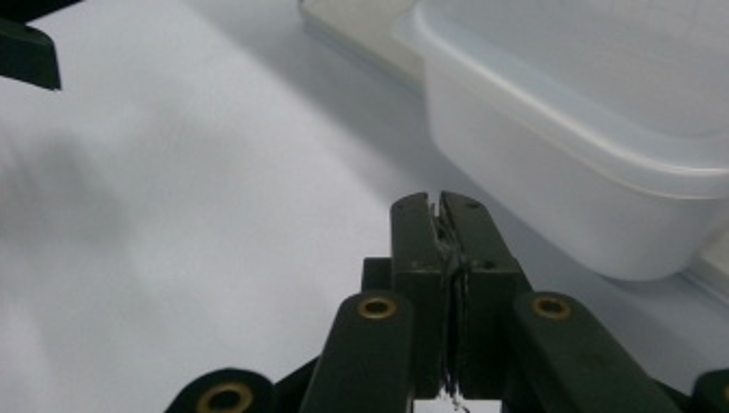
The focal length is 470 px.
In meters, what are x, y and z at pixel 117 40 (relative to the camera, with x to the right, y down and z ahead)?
(-0.172, -0.117, 0.340)

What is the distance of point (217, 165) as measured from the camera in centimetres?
24.9

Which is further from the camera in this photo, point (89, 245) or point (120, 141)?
point (120, 141)

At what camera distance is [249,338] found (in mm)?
188

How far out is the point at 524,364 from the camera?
0.064 meters

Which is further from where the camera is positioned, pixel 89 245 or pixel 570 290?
pixel 89 245

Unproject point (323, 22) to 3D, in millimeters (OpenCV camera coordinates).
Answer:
(-25, -113, 291)

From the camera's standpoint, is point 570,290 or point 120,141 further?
point 120,141

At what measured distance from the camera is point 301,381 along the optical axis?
0.066m

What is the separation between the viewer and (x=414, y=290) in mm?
78

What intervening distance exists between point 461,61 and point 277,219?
11.5 centimetres

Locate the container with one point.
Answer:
[639, 109]

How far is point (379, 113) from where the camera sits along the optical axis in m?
0.254

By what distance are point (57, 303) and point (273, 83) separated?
0.518 ft

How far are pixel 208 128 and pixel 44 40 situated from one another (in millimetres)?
85

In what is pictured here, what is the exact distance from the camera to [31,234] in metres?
0.239

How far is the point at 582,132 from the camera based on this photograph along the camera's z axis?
4.66 inches

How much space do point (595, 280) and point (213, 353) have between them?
152mm
